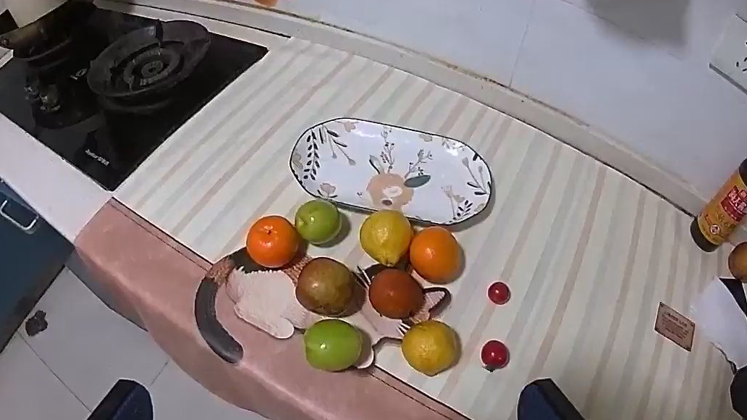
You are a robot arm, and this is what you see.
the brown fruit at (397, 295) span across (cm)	6
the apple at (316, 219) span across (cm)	5
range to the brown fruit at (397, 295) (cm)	47
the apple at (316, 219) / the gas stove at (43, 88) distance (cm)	66
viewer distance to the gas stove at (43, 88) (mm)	710
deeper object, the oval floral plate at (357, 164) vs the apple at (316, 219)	oval floral plate
